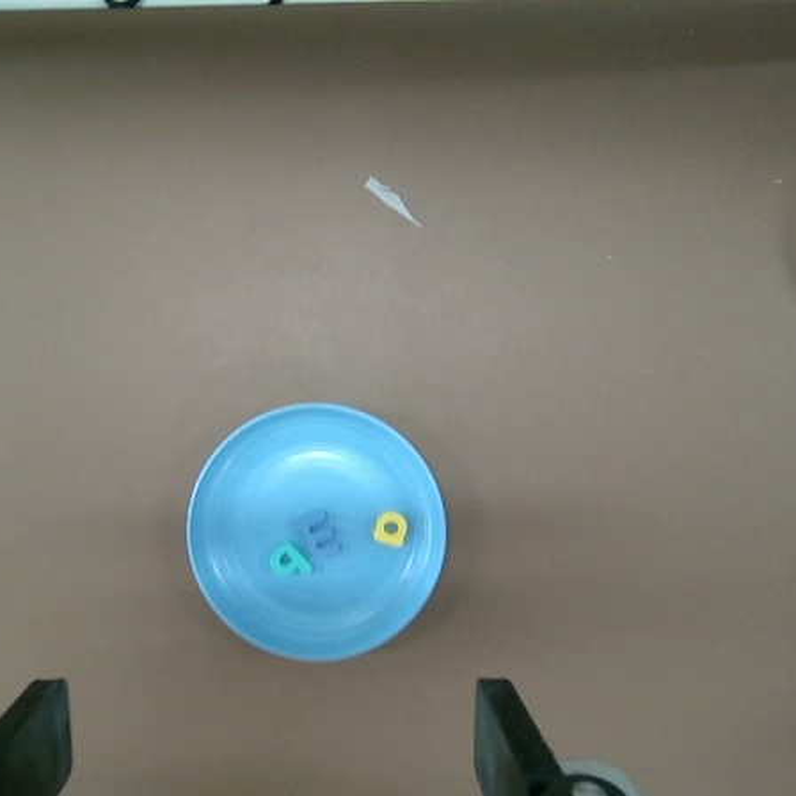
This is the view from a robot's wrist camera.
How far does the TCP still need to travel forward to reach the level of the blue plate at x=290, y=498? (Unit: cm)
38.1

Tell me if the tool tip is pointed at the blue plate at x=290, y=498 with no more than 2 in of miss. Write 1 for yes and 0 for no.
1

